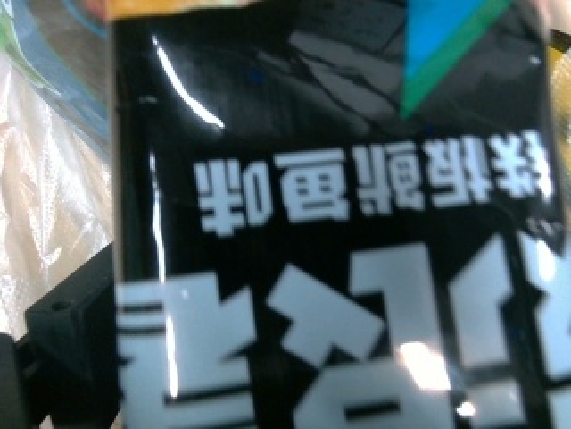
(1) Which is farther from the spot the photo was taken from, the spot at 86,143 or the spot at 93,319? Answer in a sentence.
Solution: As for the spot at 86,143 and the spot at 93,319, the farther away is the spot at 86,143.
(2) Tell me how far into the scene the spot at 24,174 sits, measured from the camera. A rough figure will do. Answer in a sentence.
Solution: The spot at 24,174 lies at roughly 13 centimeters from the camera.
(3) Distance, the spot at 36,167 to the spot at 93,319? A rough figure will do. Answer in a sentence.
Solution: The spot at 36,167 and the spot at 93,319 are 9 centimeters apart.
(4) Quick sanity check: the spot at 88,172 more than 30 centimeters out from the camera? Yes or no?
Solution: No.
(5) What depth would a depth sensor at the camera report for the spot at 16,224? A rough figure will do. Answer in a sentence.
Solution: From where the picture was taken, the spot at 16,224 is about 13 centimeters away.
